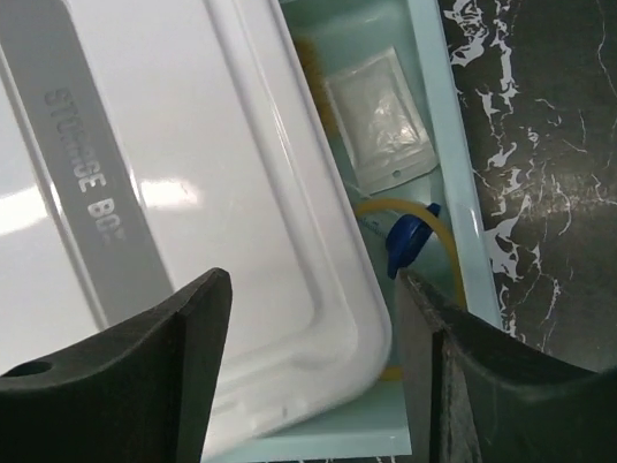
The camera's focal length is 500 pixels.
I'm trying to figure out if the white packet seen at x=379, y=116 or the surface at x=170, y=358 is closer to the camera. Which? the surface at x=170, y=358
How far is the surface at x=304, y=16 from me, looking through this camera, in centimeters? 36.2 cm
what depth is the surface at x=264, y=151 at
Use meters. 0.207 m
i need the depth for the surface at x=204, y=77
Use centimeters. 20.6 cm
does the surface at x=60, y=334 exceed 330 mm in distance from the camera no
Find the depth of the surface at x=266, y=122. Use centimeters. 20.5 cm
